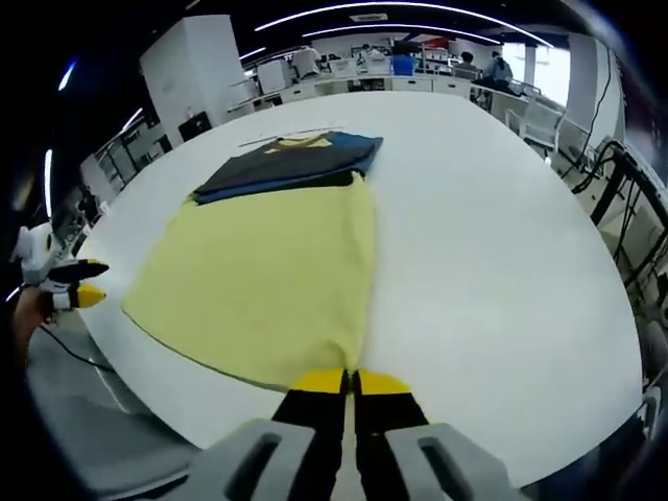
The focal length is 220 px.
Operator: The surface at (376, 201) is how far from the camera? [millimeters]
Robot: 229 millimetres
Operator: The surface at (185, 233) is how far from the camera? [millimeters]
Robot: 262 millimetres
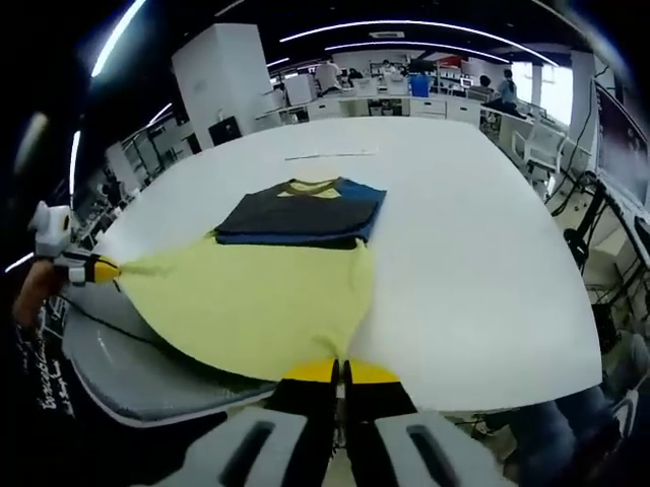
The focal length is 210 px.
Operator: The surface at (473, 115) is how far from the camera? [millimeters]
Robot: 1560 millimetres
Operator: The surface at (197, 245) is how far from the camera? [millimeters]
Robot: 352 millimetres
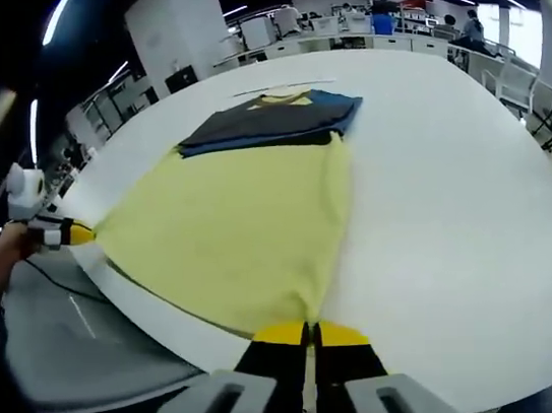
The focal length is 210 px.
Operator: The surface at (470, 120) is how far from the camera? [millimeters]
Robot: 225 millimetres
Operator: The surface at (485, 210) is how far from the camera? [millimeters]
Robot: 130 millimetres
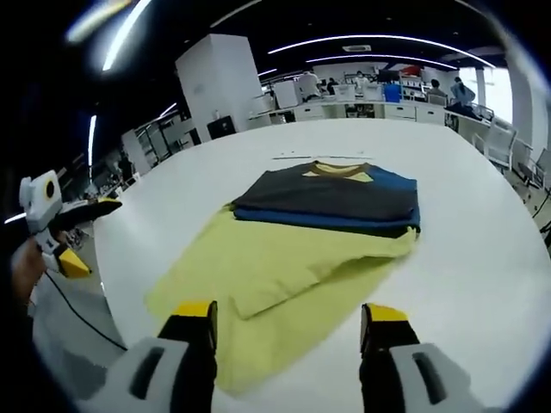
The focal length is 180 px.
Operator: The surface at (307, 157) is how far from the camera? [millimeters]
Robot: 469 millimetres
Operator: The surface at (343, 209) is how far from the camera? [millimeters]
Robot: 255 millimetres
